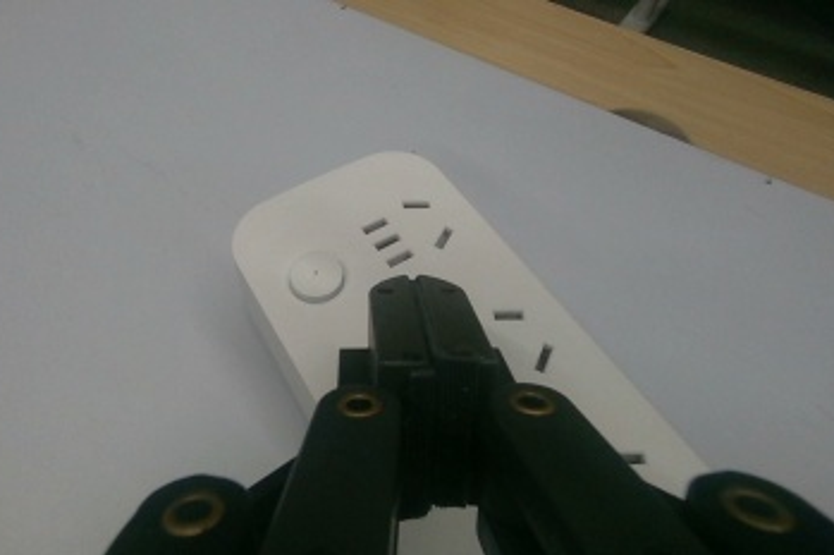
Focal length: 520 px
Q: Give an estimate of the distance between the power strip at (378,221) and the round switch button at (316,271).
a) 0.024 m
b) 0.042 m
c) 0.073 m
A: a
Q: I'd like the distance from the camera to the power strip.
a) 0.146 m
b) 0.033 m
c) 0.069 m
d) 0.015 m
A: a
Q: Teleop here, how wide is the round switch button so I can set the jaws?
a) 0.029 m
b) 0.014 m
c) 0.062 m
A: b
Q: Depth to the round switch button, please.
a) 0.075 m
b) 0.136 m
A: b
